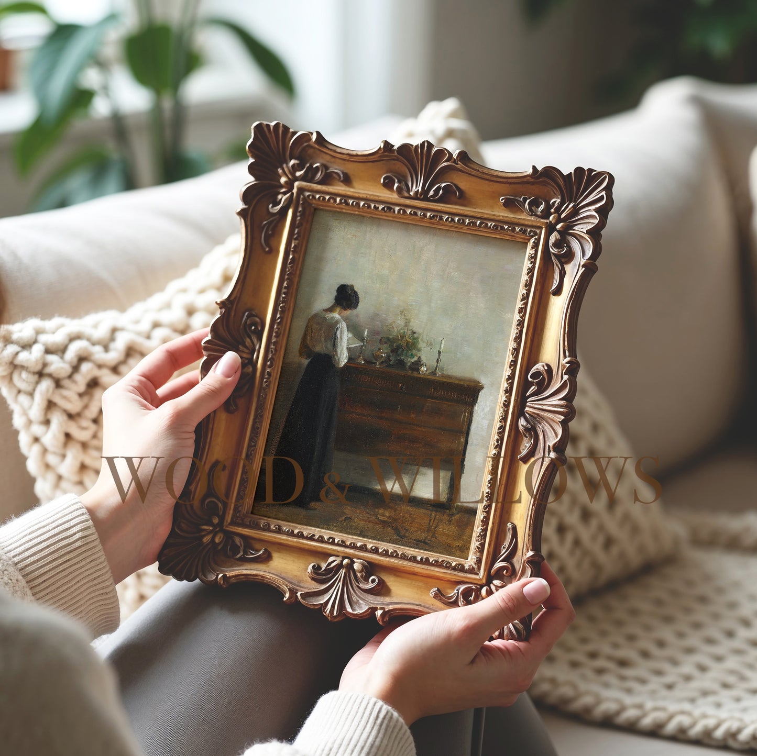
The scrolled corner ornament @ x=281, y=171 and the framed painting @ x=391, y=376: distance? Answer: 5 inches
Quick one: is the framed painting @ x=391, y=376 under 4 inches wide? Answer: No
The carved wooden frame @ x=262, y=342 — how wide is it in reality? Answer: 7 inches
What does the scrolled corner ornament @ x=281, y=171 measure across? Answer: 2 inches
